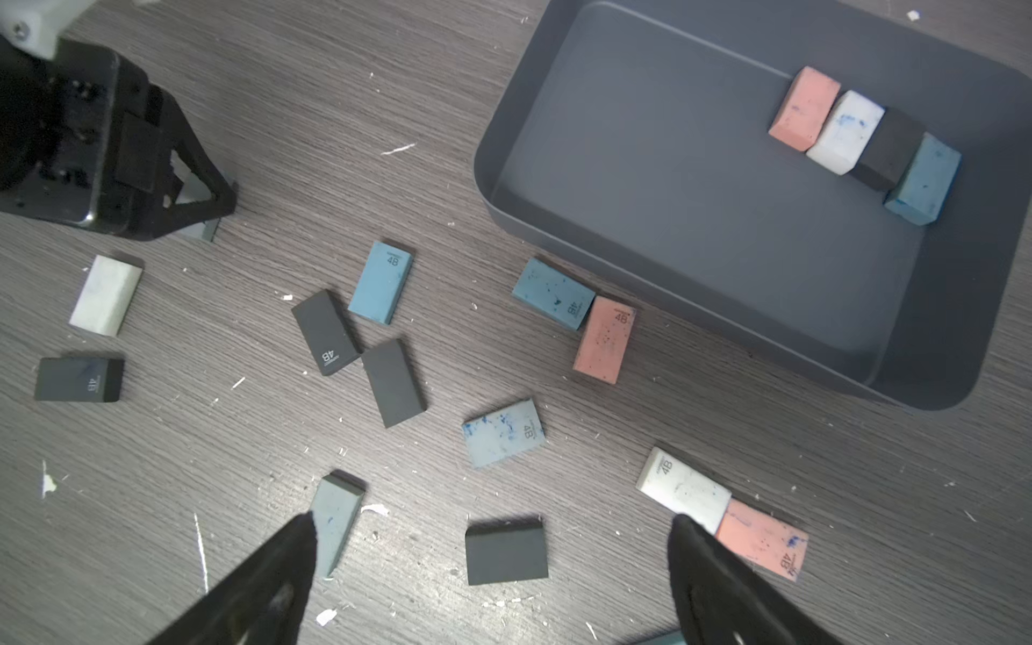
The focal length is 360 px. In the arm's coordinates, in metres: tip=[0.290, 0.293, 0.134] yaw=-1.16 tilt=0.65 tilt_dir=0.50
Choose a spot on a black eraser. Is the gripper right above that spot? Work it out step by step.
Black eraser: at (506, 549)
Where the gripper would land: (517, 456)
Gap right in the image ≈ -0.005 m
Gap up in the image ≈ -0.045 m
Image right, in the arm's axes = (cos(yaw), sin(yaw)) = (cos(-1.16), sin(-1.16)) = (0.399, -0.917)
Image up, in the arm's axes = (-sin(yaw), cos(yaw)) = (0.917, 0.399)
Move = gap right × image right + gap up × image up = -0.005 × (0.399, -0.917) + (-0.045) × (0.917, 0.399) = (-0.043, -0.013) m
Target = tip + move = (0.290, 0.293) + (-0.043, -0.013) = (0.247, 0.280) m
Distance to move = √((-0.043)² + (-0.013)²) = 0.045 m
Lined up (within 0.02 m)? 0.045 ≥ 0.02, so no
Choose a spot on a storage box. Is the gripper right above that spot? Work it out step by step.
Storage box: at (485, 167)
Where the gripper would land: (517, 456)
Gap right in the image ≈ -0.019 m
Gap up in the image ≈ 0.155 m
Image right, in the arm's axes = (cos(yaw), sin(yaw)) = (cos(-1.16), sin(-1.16)) = (0.399, -0.917)
Image up, in the arm's axes = (-sin(yaw), cos(yaw)) = (0.917, 0.399)
Move = gap right × image right + gap up × image up = -0.019 × (0.399, -0.917) + 0.155 × (0.917, 0.399) = (0.135, 0.079) m
Target = tip + move = (0.290, 0.293) + (0.135, 0.079) = (0.425, 0.372) m
Distance to move = √(0.135² + 0.079²) = 0.156 m
Lined up (within 0.02 m)? 0.156 ≥ 0.02, so no
